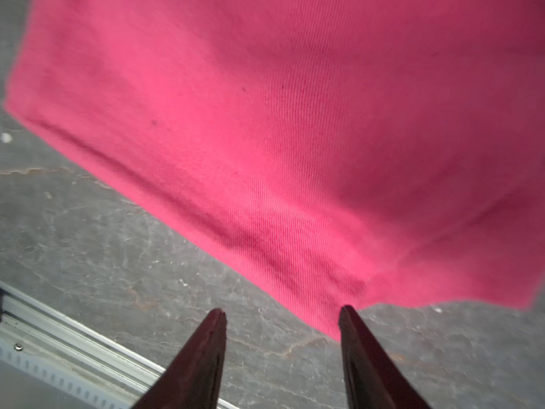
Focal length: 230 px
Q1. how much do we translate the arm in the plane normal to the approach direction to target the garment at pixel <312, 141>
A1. Jog 0.016 m to the right and 0.058 m up.

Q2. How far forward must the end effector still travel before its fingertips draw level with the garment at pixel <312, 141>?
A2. Around 0.064 m forward.

